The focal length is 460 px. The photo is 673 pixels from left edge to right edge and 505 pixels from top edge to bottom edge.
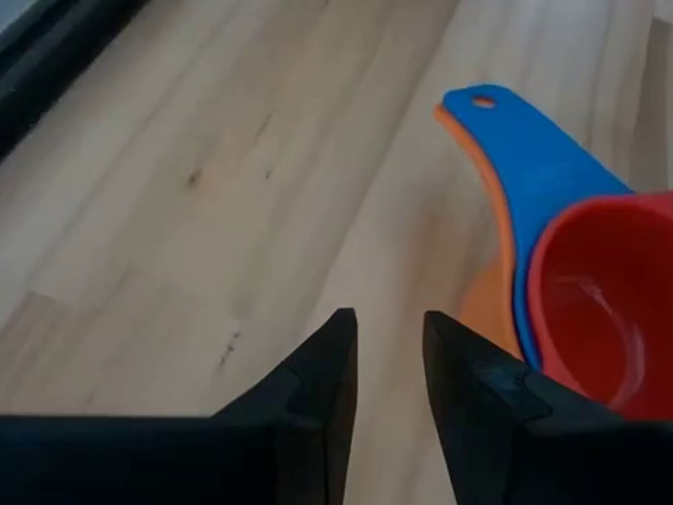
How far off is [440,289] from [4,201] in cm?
16.4

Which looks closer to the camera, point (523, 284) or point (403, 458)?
point (523, 284)

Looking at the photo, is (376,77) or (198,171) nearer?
(198,171)

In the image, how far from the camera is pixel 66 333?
15.4 centimetres

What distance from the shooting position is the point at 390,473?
15.3 centimetres

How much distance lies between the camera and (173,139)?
18.7cm

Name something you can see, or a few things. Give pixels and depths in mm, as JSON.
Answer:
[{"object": "red bowl", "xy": [649, 316], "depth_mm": 152}, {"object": "blue handle", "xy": [537, 162], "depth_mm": 143}]

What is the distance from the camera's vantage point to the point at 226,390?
0.155 m

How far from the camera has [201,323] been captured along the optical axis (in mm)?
162

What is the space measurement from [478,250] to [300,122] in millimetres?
94

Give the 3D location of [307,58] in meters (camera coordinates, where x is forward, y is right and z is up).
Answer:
(0.213, -0.013, 0.091)

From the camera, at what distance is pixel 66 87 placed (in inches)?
7.37

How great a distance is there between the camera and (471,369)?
0.248 ft

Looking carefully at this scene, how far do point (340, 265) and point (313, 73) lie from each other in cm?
9.4

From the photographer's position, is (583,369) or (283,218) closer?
(583,369)

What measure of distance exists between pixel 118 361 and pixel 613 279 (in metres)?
0.173

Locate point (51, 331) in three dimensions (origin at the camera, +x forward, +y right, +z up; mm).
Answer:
(154, -94, -26)

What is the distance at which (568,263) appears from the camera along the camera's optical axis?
15.5 cm
